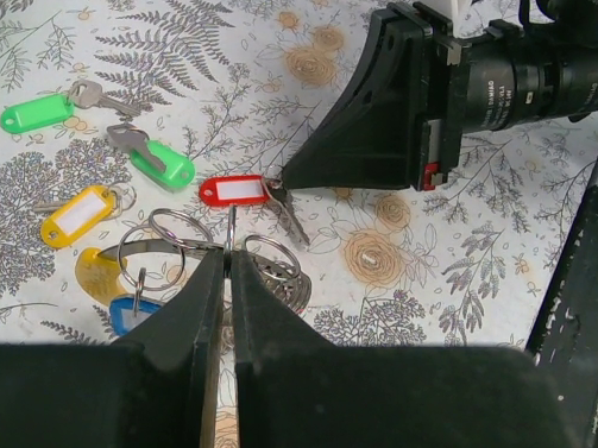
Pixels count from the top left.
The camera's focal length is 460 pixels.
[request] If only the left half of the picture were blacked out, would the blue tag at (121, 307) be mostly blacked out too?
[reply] yes
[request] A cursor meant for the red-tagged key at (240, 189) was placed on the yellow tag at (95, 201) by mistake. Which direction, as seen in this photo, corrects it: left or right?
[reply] right
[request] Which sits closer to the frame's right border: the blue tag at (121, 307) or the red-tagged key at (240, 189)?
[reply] the red-tagged key
